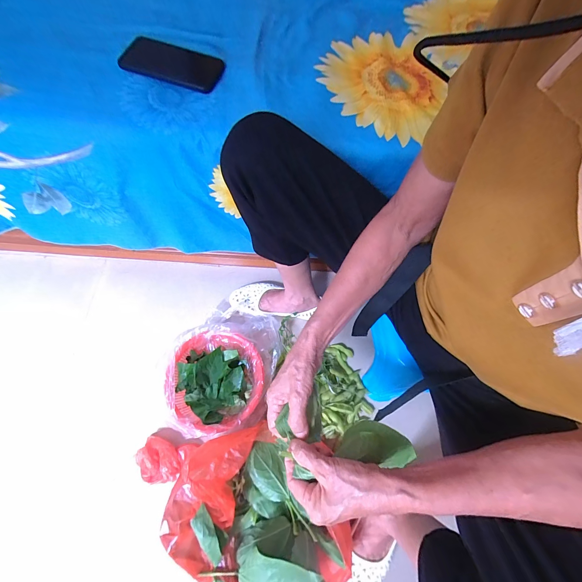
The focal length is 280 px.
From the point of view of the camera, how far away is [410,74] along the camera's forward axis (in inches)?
18.12

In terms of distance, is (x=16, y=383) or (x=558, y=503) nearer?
(x=558, y=503)

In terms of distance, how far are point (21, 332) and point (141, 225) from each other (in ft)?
1.43

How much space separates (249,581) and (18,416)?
0.64 m

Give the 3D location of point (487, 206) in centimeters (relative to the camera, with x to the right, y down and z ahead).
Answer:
(15.8, -6.8, 22.5)

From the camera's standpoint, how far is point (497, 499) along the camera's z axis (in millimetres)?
245

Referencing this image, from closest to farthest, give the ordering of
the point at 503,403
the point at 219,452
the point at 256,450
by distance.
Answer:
1. the point at 503,403
2. the point at 219,452
3. the point at 256,450

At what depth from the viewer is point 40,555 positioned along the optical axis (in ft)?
1.87

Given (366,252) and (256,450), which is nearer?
(366,252)

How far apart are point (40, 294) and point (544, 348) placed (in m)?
0.94

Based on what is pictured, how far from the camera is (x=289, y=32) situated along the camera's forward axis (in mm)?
493

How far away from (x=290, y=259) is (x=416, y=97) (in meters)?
0.33

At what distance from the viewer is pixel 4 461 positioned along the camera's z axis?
25.00 inches

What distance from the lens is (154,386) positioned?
2.331ft

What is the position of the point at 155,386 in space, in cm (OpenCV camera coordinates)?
(-34.5, 24.2, 71.1)

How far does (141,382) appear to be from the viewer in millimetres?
707

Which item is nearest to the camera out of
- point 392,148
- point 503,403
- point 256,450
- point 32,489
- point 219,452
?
point 503,403

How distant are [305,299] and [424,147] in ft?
1.25

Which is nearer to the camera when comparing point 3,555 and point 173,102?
point 173,102

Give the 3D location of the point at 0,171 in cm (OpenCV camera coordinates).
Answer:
(-48.8, -20.1, 47.0)

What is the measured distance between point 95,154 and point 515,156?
530mm

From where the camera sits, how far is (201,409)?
1.770 feet

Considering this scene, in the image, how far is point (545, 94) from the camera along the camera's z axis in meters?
0.17
